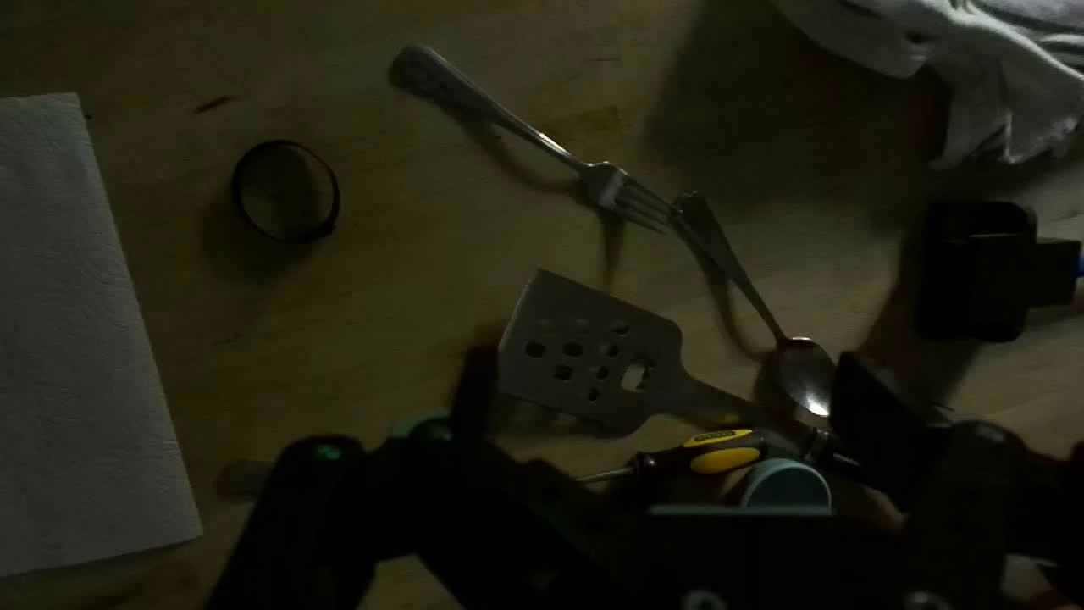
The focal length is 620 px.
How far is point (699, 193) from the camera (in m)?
0.412
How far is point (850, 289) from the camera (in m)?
0.447
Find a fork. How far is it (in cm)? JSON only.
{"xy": [423, 70], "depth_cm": 37.0}
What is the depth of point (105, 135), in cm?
35.3
